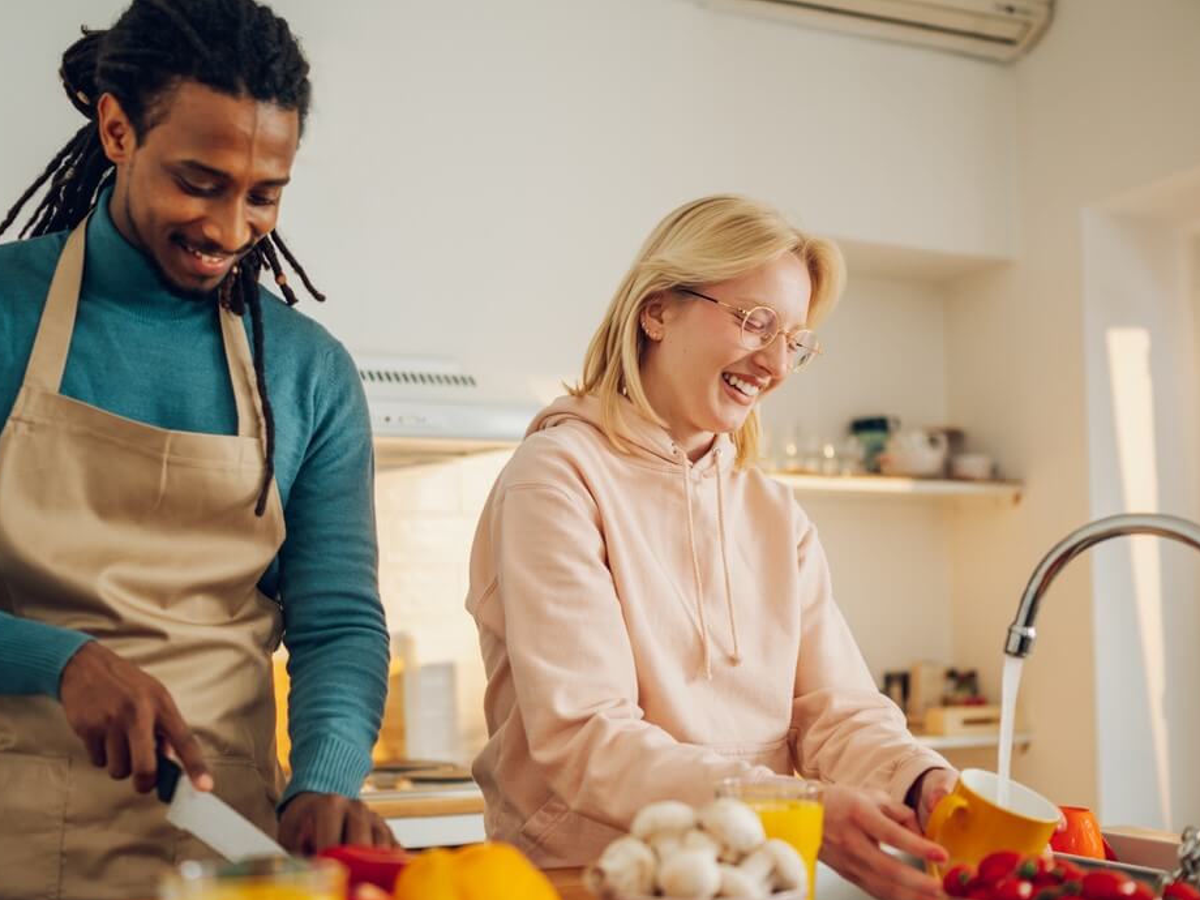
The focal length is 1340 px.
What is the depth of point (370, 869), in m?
0.901
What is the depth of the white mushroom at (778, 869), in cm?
84.6
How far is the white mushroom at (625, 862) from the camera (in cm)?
84.0
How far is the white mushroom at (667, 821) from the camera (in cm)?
87.2
